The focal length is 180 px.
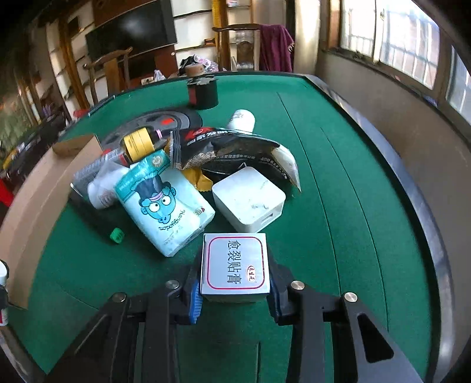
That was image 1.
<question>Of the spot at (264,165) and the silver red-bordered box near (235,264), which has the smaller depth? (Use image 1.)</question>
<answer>The silver red-bordered box near (235,264).</answer>
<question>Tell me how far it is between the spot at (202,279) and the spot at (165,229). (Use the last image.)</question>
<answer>Approximately 5.7 centimetres.</answer>
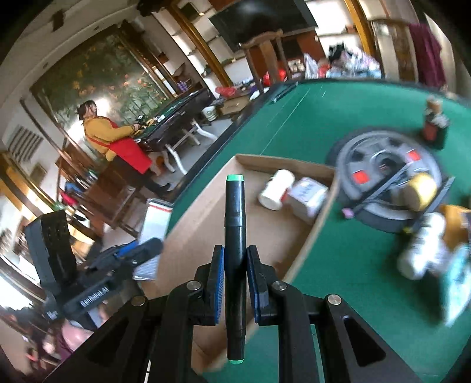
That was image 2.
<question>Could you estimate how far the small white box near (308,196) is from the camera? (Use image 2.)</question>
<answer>Approximately 20.5 centimetres.</answer>
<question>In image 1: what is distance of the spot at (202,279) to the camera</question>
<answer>Approximately 8.4 centimetres.</answer>
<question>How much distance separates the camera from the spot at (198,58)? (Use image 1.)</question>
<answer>Approximately 132.2 centimetres.</answer>
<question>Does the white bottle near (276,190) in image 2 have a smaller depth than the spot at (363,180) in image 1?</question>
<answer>No.</answer>
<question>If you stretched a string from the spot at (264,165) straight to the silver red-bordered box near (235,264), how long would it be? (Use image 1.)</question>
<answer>Approximately 10.6 centimetres.</answer>
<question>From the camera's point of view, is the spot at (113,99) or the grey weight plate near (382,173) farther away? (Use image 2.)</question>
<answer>The spot at (113,99).</answer>
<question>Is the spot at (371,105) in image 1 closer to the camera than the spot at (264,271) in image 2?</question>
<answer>No.</answer>
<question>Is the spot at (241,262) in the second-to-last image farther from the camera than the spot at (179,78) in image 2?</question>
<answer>No.</answer>
